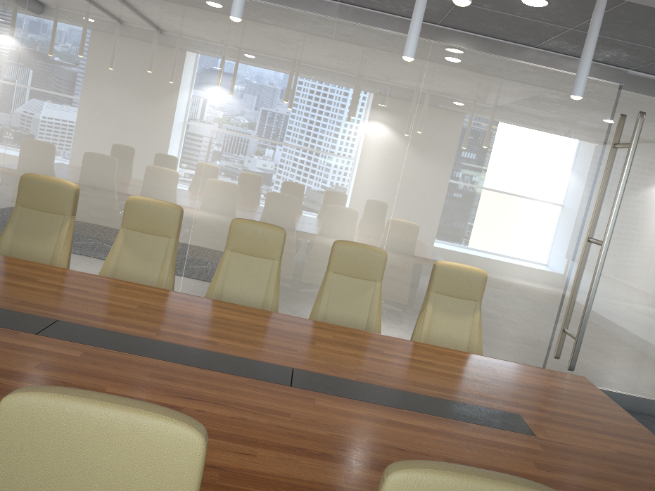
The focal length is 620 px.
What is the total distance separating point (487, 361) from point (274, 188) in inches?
121

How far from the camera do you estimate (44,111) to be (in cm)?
628

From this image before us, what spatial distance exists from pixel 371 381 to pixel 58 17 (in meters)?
5.04

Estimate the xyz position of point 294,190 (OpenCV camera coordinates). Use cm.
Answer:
(-34, -56, 644)

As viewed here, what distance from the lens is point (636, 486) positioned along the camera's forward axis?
8.91 ft

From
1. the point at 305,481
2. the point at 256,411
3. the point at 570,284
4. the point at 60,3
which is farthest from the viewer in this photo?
the point at 570,284

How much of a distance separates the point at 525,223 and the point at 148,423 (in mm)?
5813

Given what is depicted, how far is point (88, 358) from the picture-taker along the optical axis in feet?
9.14

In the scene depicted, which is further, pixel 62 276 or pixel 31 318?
pixel 62 276

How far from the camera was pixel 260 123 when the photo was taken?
633cm

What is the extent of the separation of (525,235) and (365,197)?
5.69 ft

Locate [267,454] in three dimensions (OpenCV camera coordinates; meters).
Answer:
(-0.22, 0.76, 2.28)

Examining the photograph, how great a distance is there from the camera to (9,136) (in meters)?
6.31

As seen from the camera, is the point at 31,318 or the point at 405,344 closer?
the point at 31,318

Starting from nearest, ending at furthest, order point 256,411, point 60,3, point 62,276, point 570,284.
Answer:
point 256,411 < point 62,276 < point 60,3 < point 570,284

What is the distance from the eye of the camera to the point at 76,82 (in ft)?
20.5

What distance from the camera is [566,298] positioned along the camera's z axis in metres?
6.68

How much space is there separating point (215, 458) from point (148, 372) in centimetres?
75

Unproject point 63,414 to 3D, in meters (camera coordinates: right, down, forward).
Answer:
(-0.54, 0.34, 1.27)

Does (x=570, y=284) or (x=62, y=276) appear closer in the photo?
(x=62, y=276)

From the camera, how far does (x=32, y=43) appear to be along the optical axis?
619 cm

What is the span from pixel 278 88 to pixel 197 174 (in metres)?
1.21

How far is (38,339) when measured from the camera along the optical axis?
2874mm
